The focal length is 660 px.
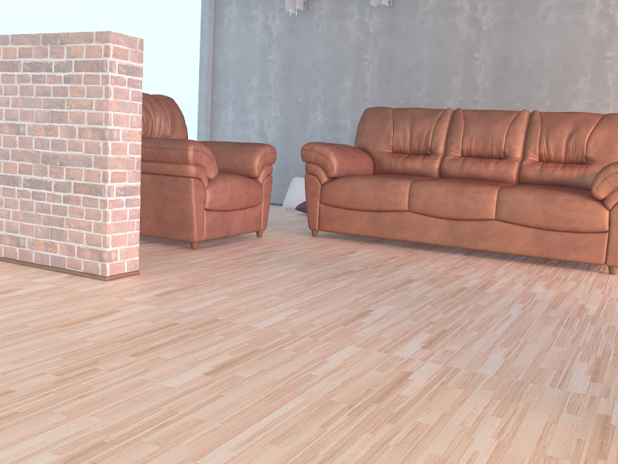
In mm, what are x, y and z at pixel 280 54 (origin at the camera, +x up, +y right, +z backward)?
(1763, -279, -6526)

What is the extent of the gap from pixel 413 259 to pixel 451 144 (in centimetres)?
124

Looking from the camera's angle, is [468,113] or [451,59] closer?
[468,113]

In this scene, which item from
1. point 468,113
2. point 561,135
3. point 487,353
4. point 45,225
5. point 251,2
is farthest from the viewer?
point 251,2

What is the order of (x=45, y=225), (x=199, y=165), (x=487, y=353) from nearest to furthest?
(x=487, y=353), (x=45, y=225), (x=199, y=165)

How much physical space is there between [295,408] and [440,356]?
2.10ft

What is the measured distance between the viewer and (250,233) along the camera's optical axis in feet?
15.1

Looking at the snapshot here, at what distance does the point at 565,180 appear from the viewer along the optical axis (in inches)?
168

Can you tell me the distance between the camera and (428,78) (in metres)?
5.83

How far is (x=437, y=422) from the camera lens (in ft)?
5.10

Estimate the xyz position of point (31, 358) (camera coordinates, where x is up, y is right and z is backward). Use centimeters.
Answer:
(-35, -78, -187)

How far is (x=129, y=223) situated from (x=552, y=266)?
7.99 ft

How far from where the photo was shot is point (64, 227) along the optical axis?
9.76 ft

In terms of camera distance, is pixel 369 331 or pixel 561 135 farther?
pixel 561 135

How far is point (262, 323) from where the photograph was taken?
2333mm

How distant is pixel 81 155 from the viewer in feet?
9.47

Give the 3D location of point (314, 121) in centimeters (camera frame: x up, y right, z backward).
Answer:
(108, 6, -641)

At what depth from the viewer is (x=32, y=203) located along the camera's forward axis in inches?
121

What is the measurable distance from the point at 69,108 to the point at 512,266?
8.24 ft

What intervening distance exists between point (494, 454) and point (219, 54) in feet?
20.0

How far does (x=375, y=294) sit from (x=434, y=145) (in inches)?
86.8

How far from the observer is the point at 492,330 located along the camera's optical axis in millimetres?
2385

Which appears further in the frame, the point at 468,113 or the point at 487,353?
the point at 468,113
